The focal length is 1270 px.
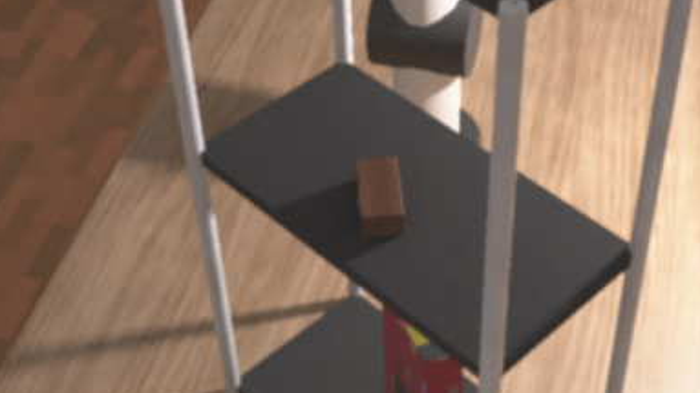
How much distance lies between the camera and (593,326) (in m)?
1.28

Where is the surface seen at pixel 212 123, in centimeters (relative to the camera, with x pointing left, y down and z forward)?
(16.3, -8.8, 152.4)

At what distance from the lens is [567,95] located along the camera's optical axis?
153.7cm

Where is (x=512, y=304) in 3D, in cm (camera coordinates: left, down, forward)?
(-11.5, 7.6, 89.0)

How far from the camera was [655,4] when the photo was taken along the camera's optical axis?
65.51 inches

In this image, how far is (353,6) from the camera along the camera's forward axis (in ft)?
5.52

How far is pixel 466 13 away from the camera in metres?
1.28

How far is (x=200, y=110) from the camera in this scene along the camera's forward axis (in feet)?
5.06

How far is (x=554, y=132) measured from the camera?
58.68 inches

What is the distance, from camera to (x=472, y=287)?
90.2 centimetres

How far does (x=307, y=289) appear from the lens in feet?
4.37
